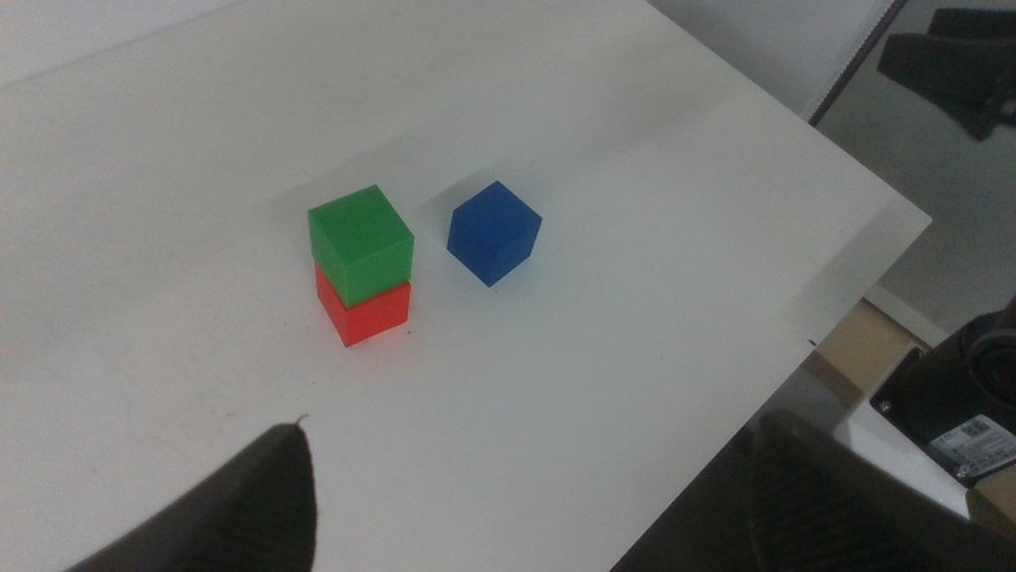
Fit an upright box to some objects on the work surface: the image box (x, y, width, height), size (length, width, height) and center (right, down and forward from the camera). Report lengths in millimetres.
blue cube: [448, 181, 93, 105]; [55, 53, 52]; [-12, -34, 559] mm

